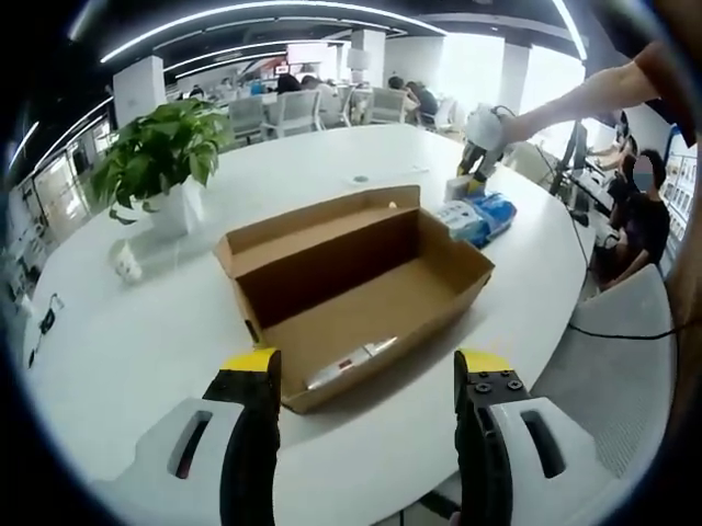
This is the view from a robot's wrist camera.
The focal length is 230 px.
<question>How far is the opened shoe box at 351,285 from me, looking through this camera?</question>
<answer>about 351 millimetres</answer>
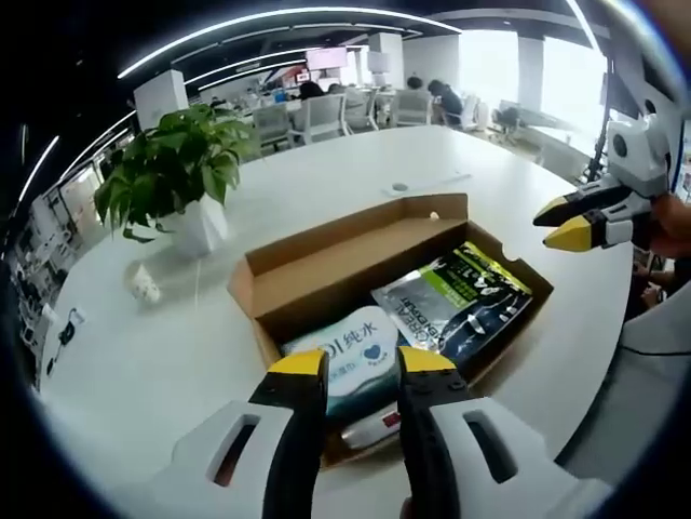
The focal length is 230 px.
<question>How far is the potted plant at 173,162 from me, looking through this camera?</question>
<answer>about 268 millimetres</answer>
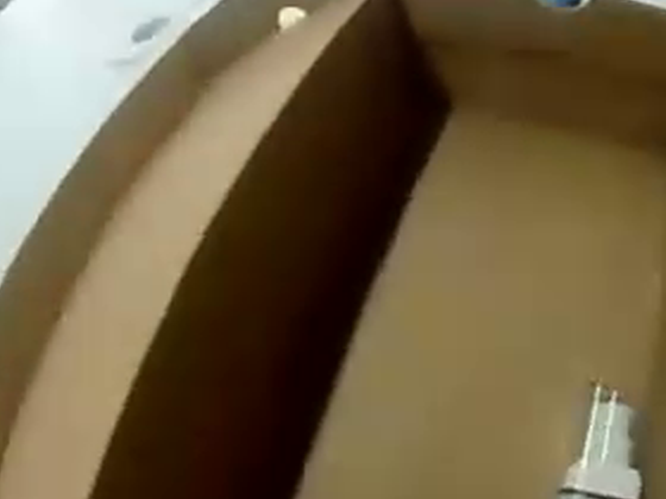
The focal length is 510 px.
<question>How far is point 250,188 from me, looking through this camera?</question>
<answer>about 157 millimetres</answer>
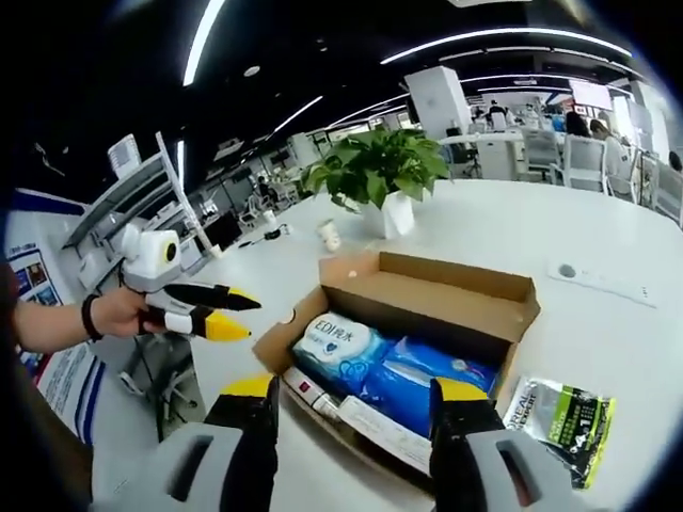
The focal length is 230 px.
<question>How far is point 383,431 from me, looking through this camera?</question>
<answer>about 165 millimetres</answer>
